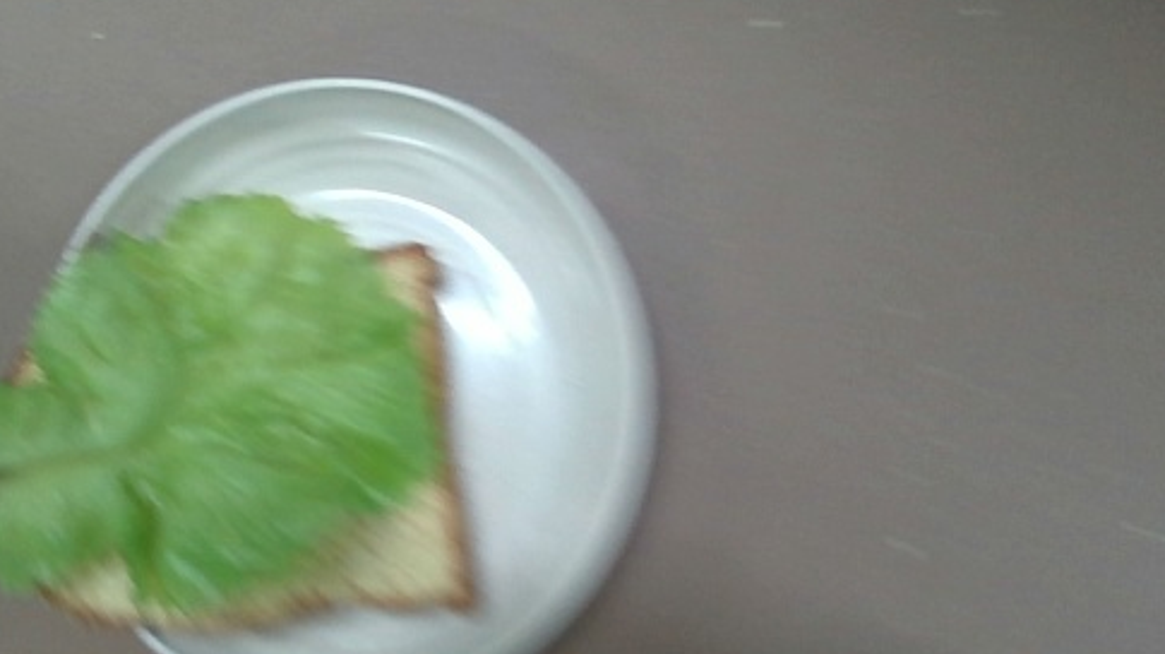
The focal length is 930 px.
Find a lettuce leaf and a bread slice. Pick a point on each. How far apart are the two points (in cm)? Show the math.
Lettuce leaf: at (224, 405), depth ≈ 27.4 cm
Bread slice: at (402, 561), depth ≈ 28.9 cm
Offset across the image ≈ 7.1 cm
Depth offset = 28.9 − 27.4 = 1.5 cm
Straight-line distance = √(offset across the image² + depth offset²) = √(7.1² + 1.5²) = 7.3 cm
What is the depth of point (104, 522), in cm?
26.8
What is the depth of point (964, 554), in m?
0.284
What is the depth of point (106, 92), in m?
0.336
